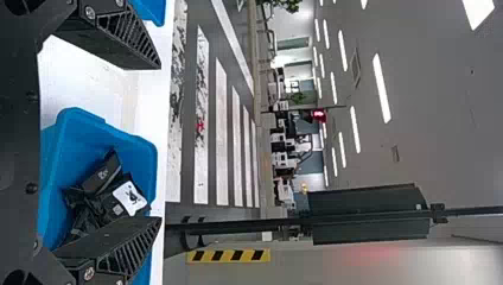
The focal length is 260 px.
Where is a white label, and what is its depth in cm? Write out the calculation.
Position in the image: (126, 194)
Edge pixels: (121, 187), (139, 209)
Apparent size = √((139 − 121)² + (209 − 187)²) = 28 px
True size ≈ 5.3 cm
Depth = focal length × true size ÷ apparent size = 260 × 5.3 ÷ 28 = 49.2 cm
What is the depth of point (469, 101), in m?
2.369
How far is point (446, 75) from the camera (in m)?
2.683
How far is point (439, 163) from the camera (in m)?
2.955
